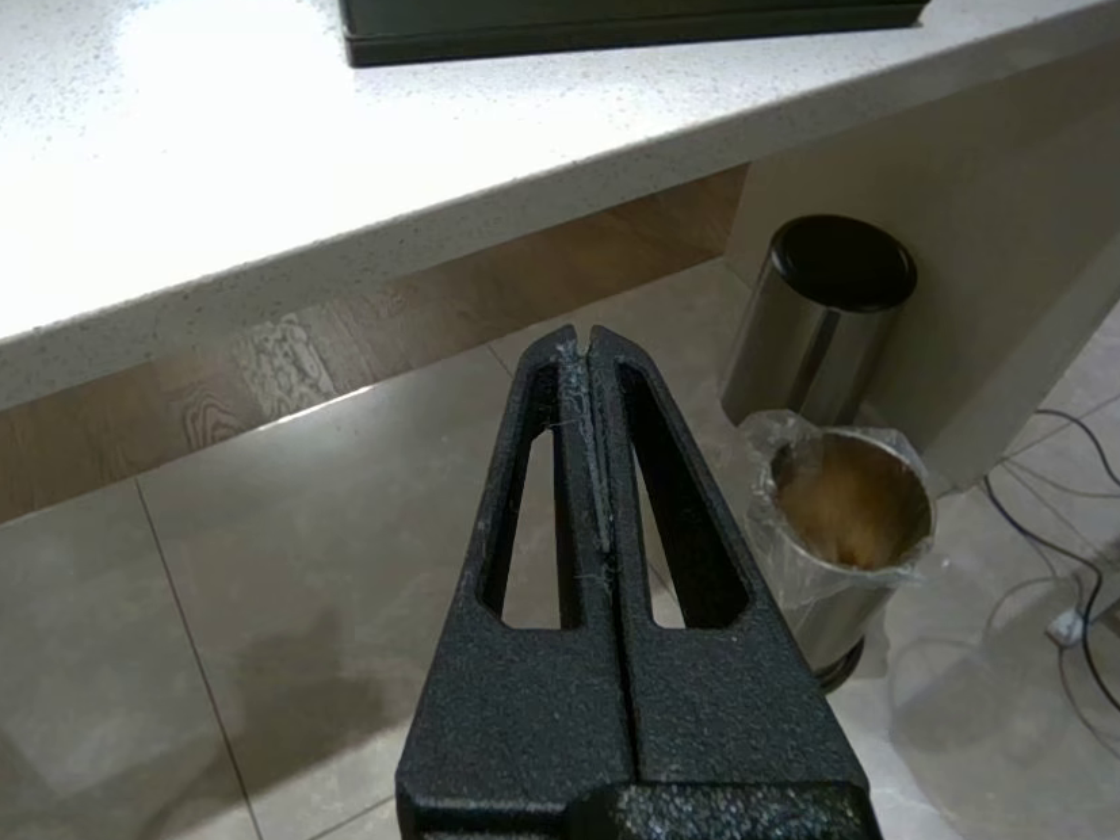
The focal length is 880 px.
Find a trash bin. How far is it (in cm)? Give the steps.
Pixel: (834, 287)
Endpoints: (749, 303), (877, 351)
Span in pixels = √((877 − 749)² + (351 − 303)²) = 137 px
Actual span ≈ 18.3 cm
Depth = focal length × actual span ÷ span in pixels = 880 × 18.3 ÷ 137 = 117.5 cm
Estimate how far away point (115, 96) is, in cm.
43.4
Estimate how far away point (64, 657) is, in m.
1.10
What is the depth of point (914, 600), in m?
1.20
